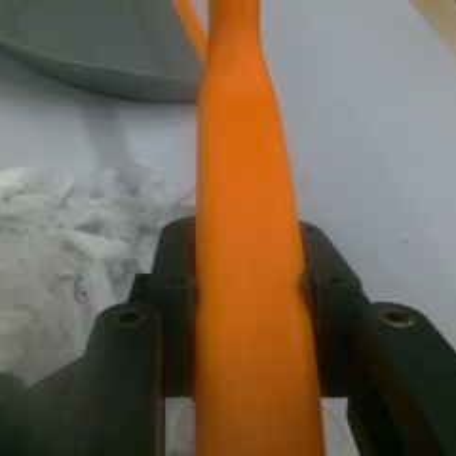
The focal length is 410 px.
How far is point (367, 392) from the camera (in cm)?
6.8
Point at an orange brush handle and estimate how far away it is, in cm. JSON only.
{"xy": [257, 394], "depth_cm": 7.1}
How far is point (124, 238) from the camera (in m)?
0.189
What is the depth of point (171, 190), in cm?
20.8
